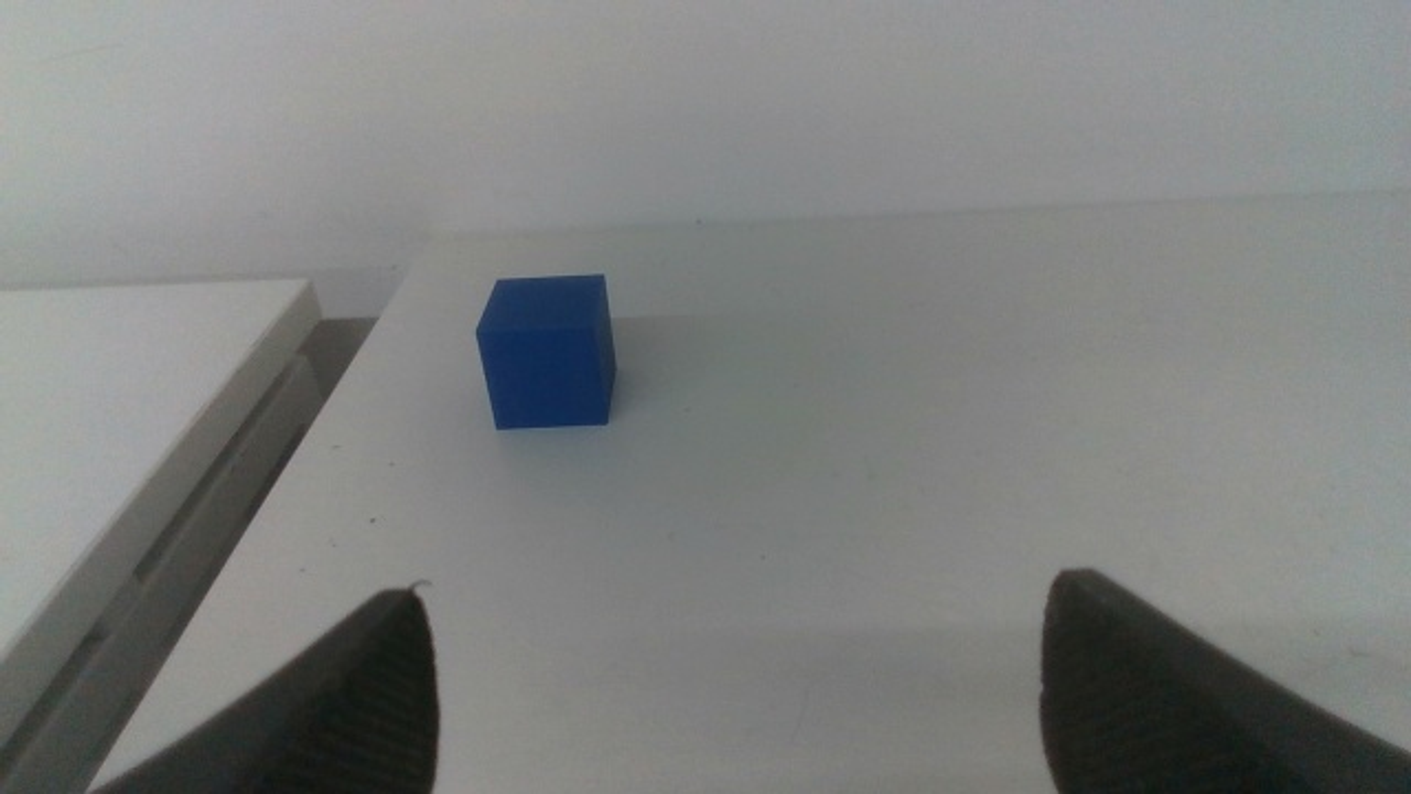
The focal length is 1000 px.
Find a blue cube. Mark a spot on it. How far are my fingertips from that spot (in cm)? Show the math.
Where the fingertips would meet: pixel (738, 657), depth ≈ 11.9 cm
Blue cube: pixel (545, 323), depth ≈ 40.9 cm
Ahead = object depth - fingertip depth = 40.9 - 11.9 = 29.0 cm
Right of the fingertips ≈ -6.9 cm
Down from the fingertips ≈ -6.2 cm
Total distance = √(ahead² + right² + down²) = √(29.0² + (-6.9)² + (-6.2)²) = 30.4 cm
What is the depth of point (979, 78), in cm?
56.5
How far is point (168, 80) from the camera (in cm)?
57.7
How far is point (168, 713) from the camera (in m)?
0.316
